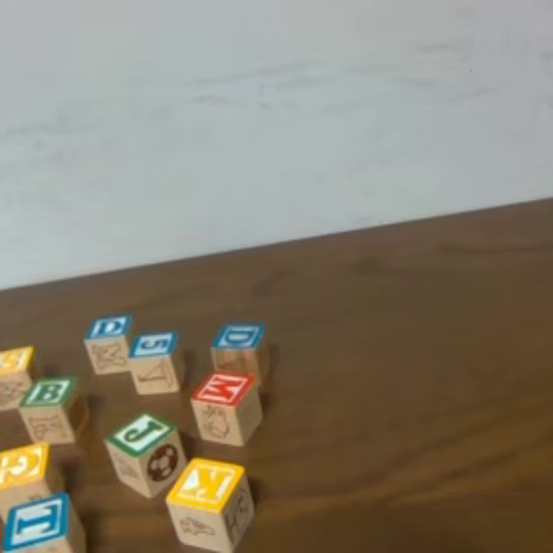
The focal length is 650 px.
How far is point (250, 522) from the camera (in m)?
0.323
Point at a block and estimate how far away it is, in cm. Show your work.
Position in the image: (211, 498)
Opposite edges: (169, 495), (252, 514)
Size in the image = sqrt((252 - 169)^2 + (514 - 495)^2) = 85 px
Physical size: about 4.2 cm
Depth = focal length * physical size / size in the image = 650 * 4.2 / 85 = 32.1 cm
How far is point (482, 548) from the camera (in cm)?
28.9
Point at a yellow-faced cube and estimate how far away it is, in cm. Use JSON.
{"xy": [26, 478], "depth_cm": 33.2}
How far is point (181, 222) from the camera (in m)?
0.608
